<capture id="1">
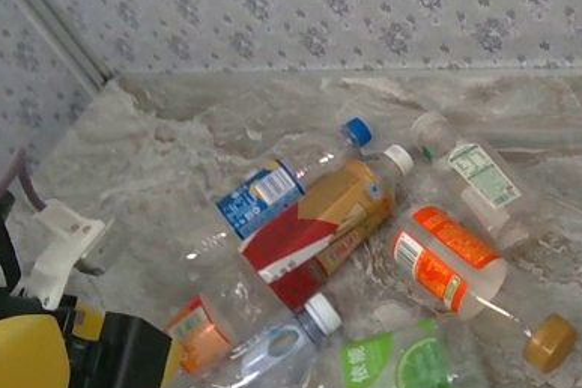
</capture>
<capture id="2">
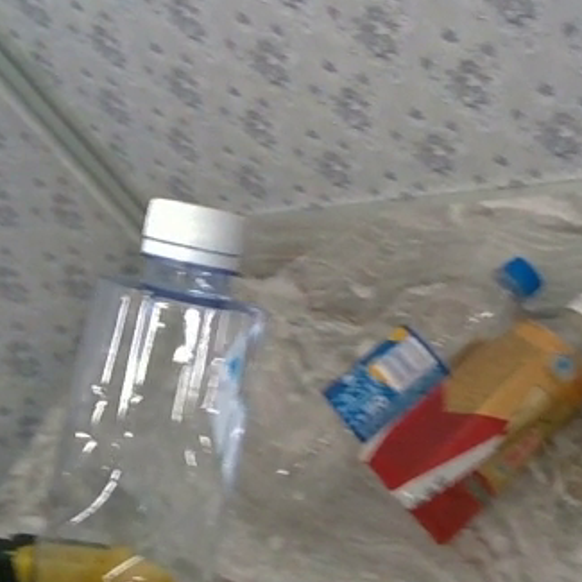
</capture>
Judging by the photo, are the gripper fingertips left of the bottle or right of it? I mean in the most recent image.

Right

